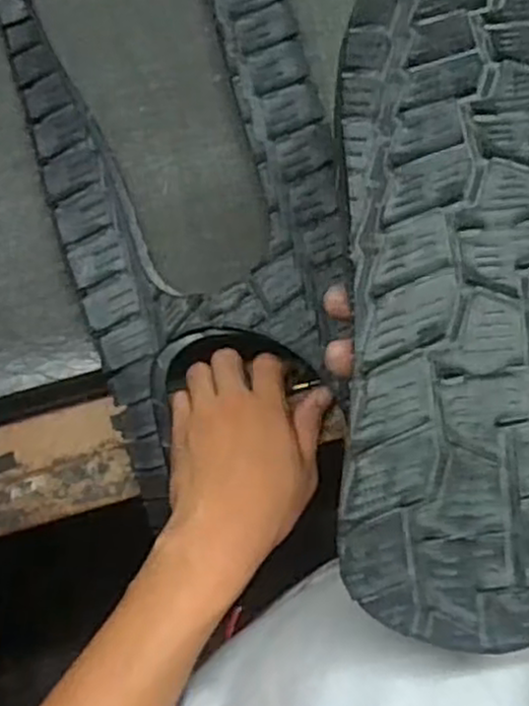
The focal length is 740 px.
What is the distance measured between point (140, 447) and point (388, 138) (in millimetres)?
266

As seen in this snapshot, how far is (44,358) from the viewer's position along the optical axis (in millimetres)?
483

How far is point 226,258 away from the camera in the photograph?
0.483 m

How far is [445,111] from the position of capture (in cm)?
29.9

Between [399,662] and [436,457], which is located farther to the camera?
[399,662]

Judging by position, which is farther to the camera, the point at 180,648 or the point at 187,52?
the point at 187,52

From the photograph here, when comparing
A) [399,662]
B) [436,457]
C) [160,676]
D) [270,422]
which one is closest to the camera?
[436,457]

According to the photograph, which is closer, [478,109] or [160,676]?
[478,109]

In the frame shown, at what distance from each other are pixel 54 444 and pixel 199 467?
0.153 m

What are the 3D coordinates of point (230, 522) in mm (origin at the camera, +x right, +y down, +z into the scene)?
(-19, 94, 420)

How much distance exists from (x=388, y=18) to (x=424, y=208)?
3.47 inches

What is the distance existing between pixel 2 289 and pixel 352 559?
311mm

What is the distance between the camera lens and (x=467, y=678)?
1.046ft

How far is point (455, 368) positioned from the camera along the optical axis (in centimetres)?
28.6

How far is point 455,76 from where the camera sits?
0.996 ft

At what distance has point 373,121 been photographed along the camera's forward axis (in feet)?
0.994

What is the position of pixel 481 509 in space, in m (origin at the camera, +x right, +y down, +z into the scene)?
(0.080, 0.058, 0.281)

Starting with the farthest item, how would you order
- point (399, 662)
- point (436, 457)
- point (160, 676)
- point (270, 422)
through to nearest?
point (270, 422) > point (160, 676) > point (399, 662) > point (436, 457)

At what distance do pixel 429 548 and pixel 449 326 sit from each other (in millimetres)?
85

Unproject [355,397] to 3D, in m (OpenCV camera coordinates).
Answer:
(0.036, 0.018, 0.296)

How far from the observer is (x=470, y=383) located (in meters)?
0.284

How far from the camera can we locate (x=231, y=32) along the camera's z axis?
0.475 metres

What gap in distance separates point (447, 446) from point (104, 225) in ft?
0.914
